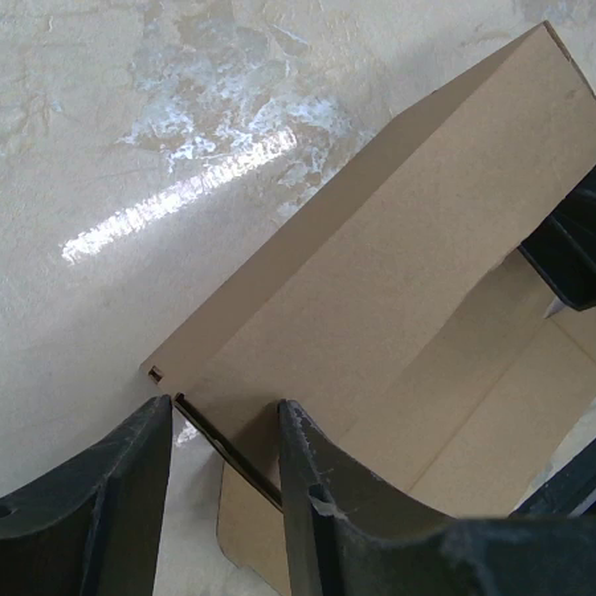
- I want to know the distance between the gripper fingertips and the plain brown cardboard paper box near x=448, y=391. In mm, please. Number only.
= 165
